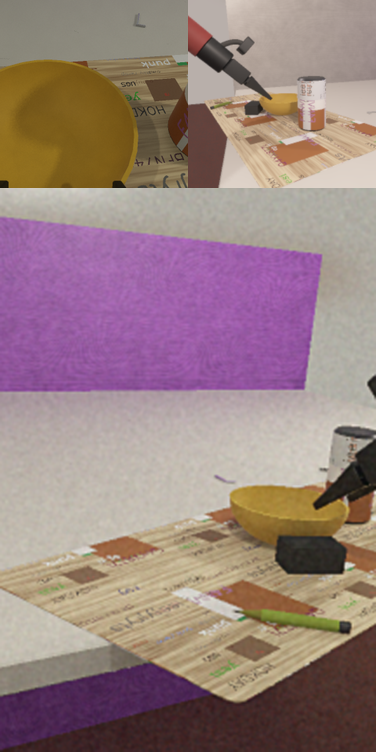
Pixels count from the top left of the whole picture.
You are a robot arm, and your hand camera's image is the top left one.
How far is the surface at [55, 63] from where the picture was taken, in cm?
Somewhere near 21.8 centimeters.
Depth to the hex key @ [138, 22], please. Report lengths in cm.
The camera is 36.1 centimeters from the hex key @ [138, 22].
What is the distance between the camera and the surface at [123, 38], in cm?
That's 33.6 centimeters.
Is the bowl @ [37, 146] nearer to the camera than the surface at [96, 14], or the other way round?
The bowl @ [37, 146] is closer.
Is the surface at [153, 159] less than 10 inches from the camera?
yes
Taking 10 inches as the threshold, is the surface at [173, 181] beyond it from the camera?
no
